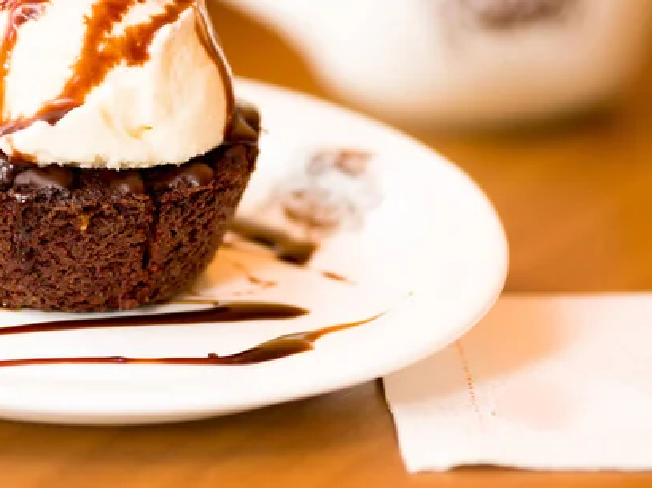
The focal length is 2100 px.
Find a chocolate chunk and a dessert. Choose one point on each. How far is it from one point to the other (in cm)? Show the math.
Chocolate chunk: pixel (45, 177), depth ~ 42.3 cm
Dessert: pixel (72, 127), depth ~ 42.3 cm
Gap in the image plane ~ 1.1 cm
Depth gap = 42.3 - 42.3 = 0.0 cm
Total distance = sqrt(gap in the image plane**2 + depth gap**2) = sqrt(1.1**2 + 0.0**2) = 1.1 cm
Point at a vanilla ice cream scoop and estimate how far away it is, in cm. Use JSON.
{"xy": [78, 54], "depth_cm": 42.6}
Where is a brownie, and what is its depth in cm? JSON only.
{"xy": [65, 218], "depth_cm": 42.8}
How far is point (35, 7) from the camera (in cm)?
42.8
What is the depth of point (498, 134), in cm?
57.6
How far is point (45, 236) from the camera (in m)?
0.431
